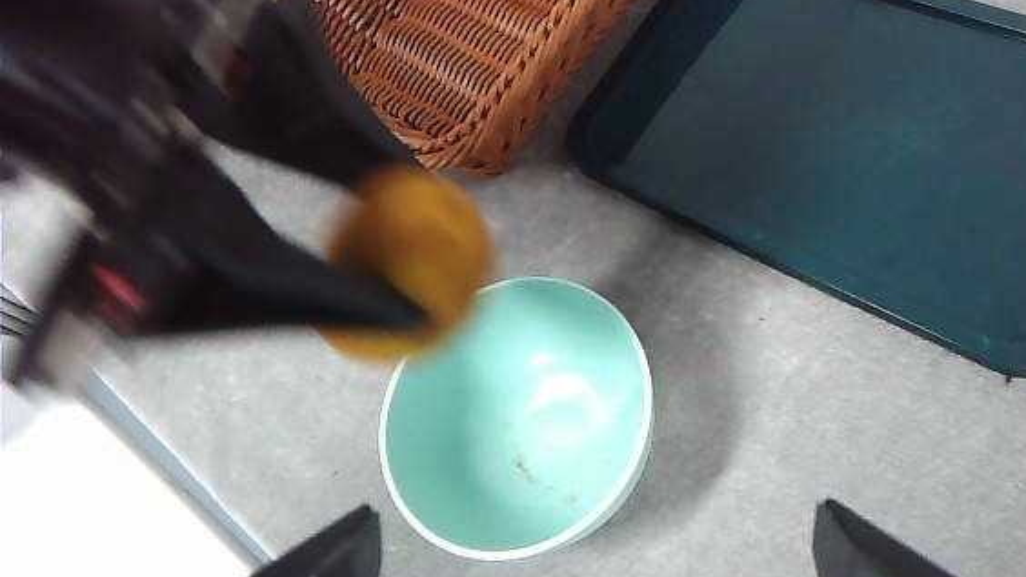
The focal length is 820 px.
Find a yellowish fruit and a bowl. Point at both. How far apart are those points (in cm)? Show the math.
Yellowish fruit: pixel (410, 259), depth ~ 23.2 cm
Bowl: pixel (519, 419), depth ~ 39.7 cm
Offset across the image ~ 6.5 cm
Depth offset = 39.7 - 23.2 = 16.5 cm
Straight-line distance = sqrt(offset across the image**2 + depth offset**2) = sqrt(6.5**2 + 16.5**2) = 17.7 cm
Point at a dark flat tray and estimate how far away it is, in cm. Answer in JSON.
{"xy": [883, 144], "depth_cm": 38.8}
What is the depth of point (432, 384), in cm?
36.5
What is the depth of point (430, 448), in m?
0.359
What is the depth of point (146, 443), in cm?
46.1
